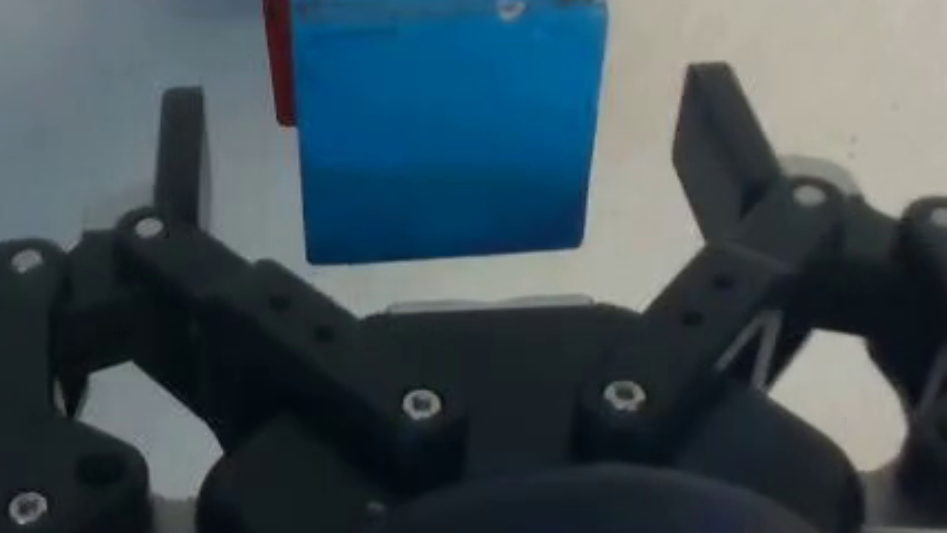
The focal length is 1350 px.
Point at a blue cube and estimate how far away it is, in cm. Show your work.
Position in the image: (446, 12)
Endpoints: (297, 83), (599, 62)
Size in pixels = √((599 - 297)² + (83 - 62)²) = 303 px
Physical size ≈ 4.9 cm
Depth = focal length · physical size / size in pixels = 1350 · 4.9 / 303 = 21.8 cm
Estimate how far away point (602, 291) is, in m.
0.381
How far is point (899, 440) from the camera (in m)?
0.423
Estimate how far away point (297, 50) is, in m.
0.218
